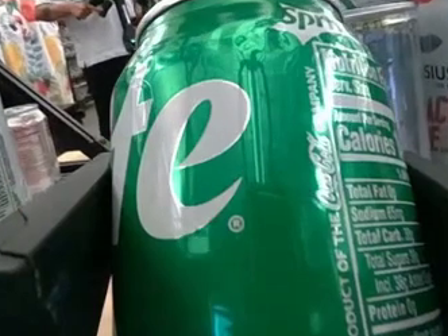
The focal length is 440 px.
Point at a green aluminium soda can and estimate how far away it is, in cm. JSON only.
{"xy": [271, 258], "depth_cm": 7.0}
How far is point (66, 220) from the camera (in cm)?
6.9
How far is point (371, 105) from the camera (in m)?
0.088
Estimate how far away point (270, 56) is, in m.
0.084
